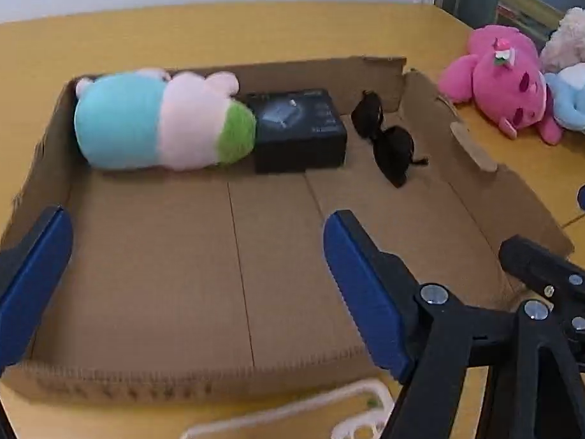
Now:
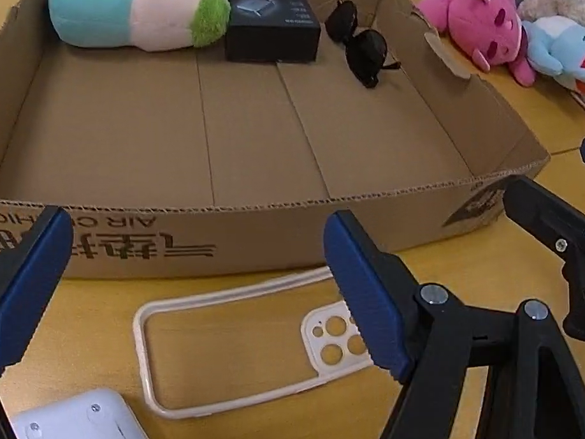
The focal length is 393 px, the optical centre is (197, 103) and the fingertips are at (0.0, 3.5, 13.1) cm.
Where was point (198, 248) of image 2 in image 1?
[235, 387]
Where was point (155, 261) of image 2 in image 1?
[195, 399]
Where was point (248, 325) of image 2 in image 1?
out of view
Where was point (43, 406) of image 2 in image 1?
out of view
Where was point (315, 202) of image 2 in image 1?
[348, 351]
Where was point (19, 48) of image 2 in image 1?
[49, 183]
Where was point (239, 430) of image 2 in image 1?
out of view
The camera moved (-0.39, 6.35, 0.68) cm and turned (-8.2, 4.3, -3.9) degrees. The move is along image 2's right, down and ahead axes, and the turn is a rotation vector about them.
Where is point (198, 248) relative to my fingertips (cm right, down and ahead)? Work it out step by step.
Same point in image 1: (235, 387)
Lens distortion: too large to triangulate
Depth by eye ≈ 20.2 cm
Right of the camera ≈ 0.0 cm
Down from the camera ≈ 7.8 cm
Offset = (right, down, depth) − fingertips = (0.0, 7.8, 20.2) − (0.0, 3.5, 13.1) = (0.0, 4.3, 7.1) cm
Would the fingertips close on that exact spot? no
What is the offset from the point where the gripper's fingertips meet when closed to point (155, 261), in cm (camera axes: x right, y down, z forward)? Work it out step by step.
Same point in image 1: (195, 399)
Lens distortion: too large to triangulate
Depth by eye ≈ 20.9 cm
Right of the camera ≈ -2.4 cm
Down from the camera ≈ 9.0 cm
Offset = (right, down, depth) − fingertips = (-2.4, 9.0, 20.9) − (0.0, 3.5, 13.1) = (-2.4, 5.5, 7.8) cm
Would the fingertips close on that exact spot? no
